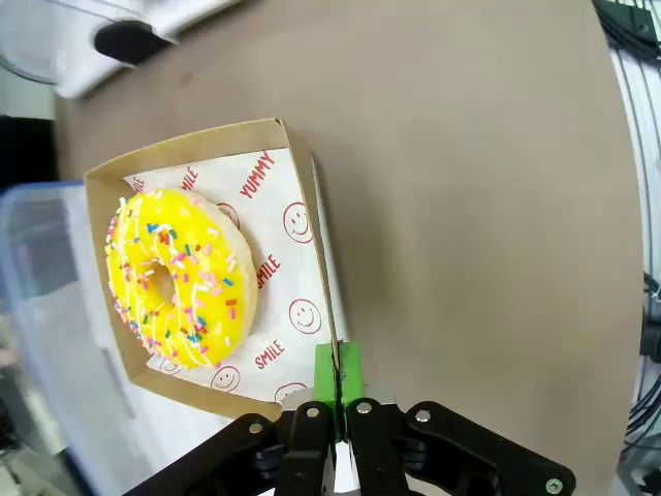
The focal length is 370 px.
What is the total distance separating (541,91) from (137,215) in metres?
0.267

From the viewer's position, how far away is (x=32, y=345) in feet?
0.560

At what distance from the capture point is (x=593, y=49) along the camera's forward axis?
200mm

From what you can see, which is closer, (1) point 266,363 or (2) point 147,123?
(1) point 266,363

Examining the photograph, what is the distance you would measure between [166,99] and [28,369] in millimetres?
261

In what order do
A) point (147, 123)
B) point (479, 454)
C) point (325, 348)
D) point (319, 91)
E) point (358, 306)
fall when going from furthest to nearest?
point (147, 123), point (358, 306), point (319, 91), point (325, 348), point (479, 454)

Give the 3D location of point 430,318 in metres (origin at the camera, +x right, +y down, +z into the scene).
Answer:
(0.078, 0.051, 0.279)

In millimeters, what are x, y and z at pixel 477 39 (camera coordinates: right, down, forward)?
(108, -155, 226)

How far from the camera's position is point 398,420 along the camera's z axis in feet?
0.332

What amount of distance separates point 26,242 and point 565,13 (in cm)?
41.3

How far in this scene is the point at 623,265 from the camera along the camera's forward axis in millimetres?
224

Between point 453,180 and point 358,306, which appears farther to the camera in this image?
point 358,306

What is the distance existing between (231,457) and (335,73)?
26.1 centimetres

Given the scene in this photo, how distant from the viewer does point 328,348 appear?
5.52 inches

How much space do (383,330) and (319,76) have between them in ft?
0.672

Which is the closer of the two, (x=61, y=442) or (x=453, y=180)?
(x=61, y=442)

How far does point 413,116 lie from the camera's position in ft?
0.829

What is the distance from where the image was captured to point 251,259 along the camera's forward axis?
0.157 metres

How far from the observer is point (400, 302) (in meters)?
0.284

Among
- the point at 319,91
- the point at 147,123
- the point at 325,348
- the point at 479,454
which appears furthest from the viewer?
the point at 147,123

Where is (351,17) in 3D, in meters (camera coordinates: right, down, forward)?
(0.017, -0.182, 0.249)

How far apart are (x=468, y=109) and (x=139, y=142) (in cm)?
30.2

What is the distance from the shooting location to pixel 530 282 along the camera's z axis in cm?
25.1
